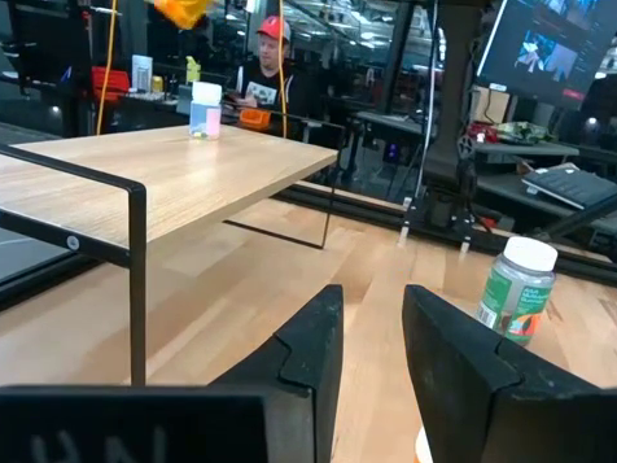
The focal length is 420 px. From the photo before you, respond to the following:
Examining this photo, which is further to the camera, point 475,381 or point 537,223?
point 537,223

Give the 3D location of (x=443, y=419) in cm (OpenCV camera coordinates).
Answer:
(2.5, 3.4, 7.4)

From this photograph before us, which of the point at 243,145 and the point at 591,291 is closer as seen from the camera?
the point at 243,145

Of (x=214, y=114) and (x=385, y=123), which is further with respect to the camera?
(x=385, y=123)

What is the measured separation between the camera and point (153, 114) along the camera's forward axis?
2140 mm

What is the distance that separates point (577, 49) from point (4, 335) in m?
1.379

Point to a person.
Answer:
(266,51)

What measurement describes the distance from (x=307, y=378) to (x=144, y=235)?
0.642ft

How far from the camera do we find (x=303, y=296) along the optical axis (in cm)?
51.5

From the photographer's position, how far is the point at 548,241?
2.698 ft

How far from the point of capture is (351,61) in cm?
280.8

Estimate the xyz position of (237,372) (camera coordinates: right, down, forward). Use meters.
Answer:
(-0.011, 0.021, 0.064)

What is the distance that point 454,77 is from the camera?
2.041 feet

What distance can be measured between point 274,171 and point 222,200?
11.8 centimetres

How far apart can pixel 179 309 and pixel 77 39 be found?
212.3 cm

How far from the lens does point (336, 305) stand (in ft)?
0.300

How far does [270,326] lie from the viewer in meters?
0.449

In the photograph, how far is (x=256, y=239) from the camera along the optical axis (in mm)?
662
